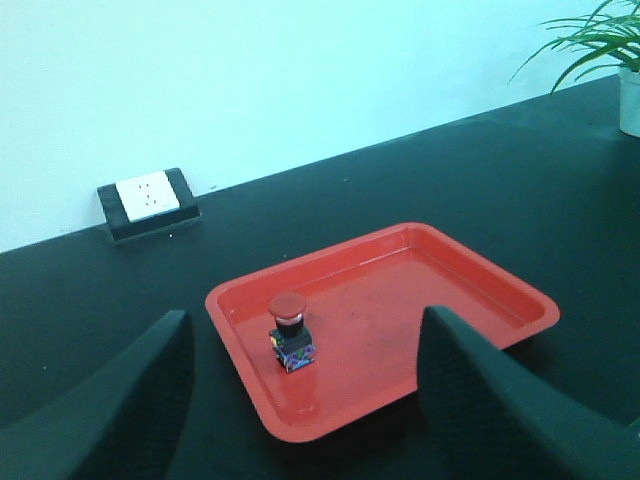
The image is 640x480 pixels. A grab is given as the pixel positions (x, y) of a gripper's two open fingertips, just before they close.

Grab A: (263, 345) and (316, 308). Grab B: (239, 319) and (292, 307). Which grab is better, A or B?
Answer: A

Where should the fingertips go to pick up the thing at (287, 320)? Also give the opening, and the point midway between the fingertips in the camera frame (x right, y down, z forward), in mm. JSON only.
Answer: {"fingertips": [[262, 331], [318, 322]], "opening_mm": 58, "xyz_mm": [-20, 111, 506]}

